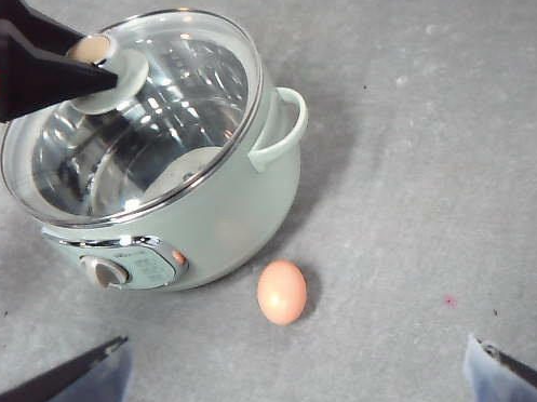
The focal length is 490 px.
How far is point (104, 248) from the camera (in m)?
0.378
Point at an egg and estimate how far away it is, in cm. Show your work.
Pixel: (281, 293)
Opposite edges: (282, 259), (282, 324)
Apparent size = 324 − 259 = 65 px
Actual size ≈ 5.7 cm
Distance = focal length × actual size ÷ apparent size = 490 × 5.7 ÷ 65 = 43.0 cm
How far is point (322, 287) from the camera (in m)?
0.444
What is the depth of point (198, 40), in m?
0.450
